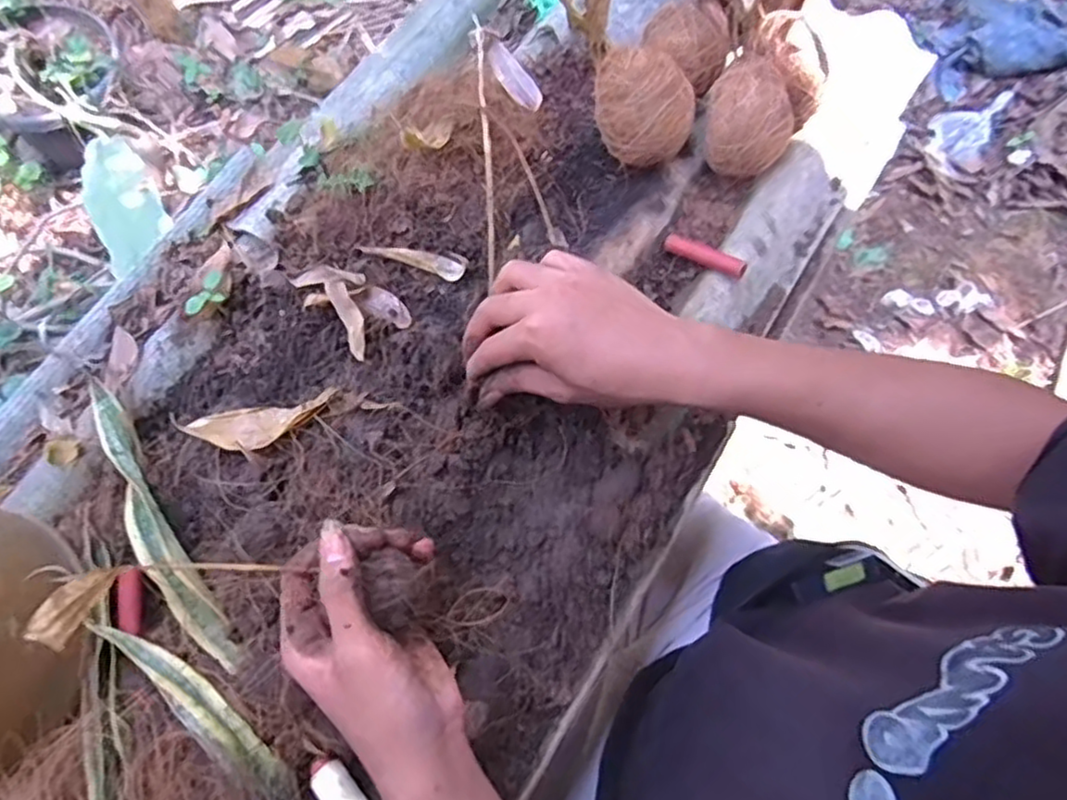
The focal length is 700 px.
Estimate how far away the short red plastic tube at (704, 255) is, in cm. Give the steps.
Edge pixels: (665, 239), (744, 272)
True size ≈ 6.1 cm
Size in pixels = √((744 − 665)² + (272 − 239)²) = 86 px
Depth = focal length × true size ÷ size in pixels = 700 × 6.1 ÷ 86 = 49.7 cm
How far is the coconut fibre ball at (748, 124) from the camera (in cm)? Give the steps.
Edge pixels: (748, 54), (748, 178)
True size ≈ 8.6 cm
Size in pixels = 178 − 54 = 124 px
Depth = focal length × true size ÷ size in pixels = 700 × 8.6 ÷ 124 = 48.5 cm
